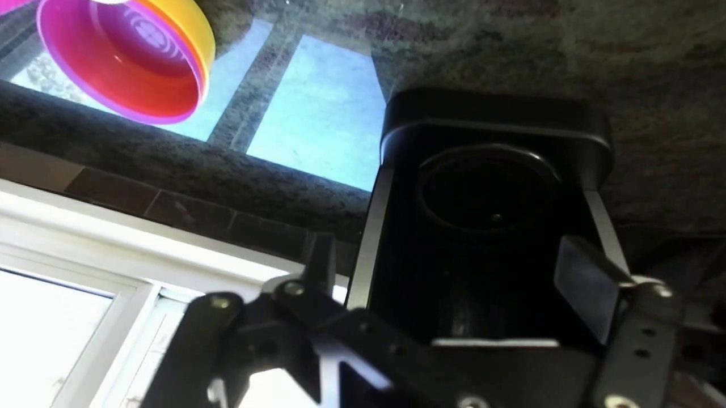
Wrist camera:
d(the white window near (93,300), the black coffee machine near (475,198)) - 46.8 centimeters
